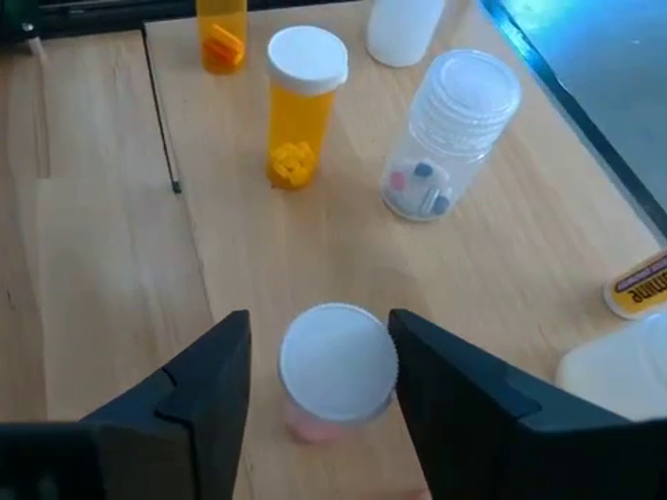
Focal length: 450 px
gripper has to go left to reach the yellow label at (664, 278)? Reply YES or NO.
NO

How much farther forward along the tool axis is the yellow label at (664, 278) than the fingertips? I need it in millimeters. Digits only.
49

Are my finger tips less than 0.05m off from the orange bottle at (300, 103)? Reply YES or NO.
NO

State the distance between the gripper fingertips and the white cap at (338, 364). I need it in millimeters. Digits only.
16

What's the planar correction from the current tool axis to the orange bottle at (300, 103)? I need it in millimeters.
5 to the left, 49 up

